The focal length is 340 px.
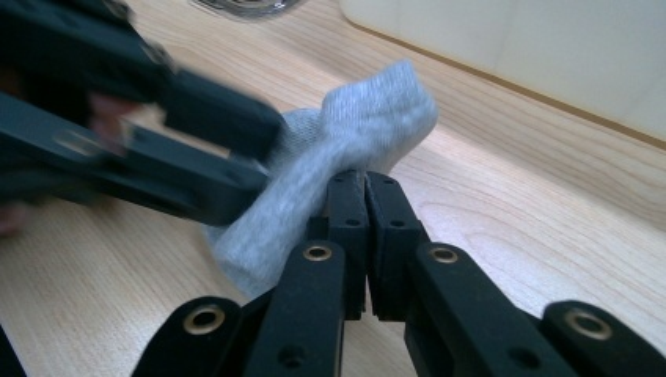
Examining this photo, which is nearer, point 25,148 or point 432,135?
point 25,148

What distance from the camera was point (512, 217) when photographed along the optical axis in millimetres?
132

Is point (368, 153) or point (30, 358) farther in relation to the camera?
point (30, 358)

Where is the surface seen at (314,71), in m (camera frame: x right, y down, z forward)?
(-0.010, -0.066, 0.193)

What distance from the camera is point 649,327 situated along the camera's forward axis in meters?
0.107

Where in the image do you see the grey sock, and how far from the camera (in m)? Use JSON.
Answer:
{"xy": [346, 150], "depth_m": 0.091}

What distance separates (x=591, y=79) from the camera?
14.0cm

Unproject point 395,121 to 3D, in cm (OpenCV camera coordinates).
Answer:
(1.7, -1.8, 9.2)

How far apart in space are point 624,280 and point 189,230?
163 millimetres

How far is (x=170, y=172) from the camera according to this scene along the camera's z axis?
3.32 inches

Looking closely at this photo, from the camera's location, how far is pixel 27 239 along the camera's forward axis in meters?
0.150

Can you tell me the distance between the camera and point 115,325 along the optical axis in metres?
0.125

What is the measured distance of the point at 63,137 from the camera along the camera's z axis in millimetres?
82

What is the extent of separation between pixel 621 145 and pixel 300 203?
0.477 feet

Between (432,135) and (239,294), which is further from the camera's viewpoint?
(432,135)

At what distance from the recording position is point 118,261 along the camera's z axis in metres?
0.139

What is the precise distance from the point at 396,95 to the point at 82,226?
0.147 metres

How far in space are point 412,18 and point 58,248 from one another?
0.651ft
